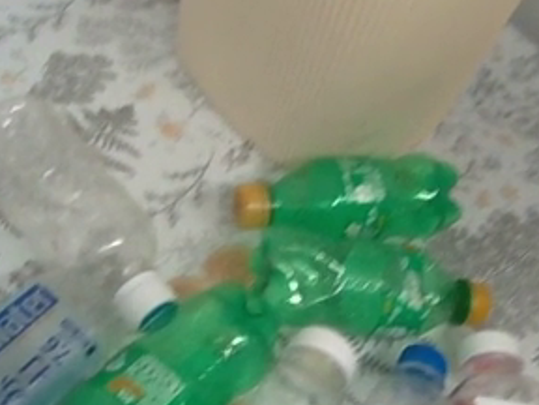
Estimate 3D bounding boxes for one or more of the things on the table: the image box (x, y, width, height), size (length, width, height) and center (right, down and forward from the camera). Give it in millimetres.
1. green plastic bottle: [253, 229, 239, 107], [158, 52, 58], [65, 64, 457] mm

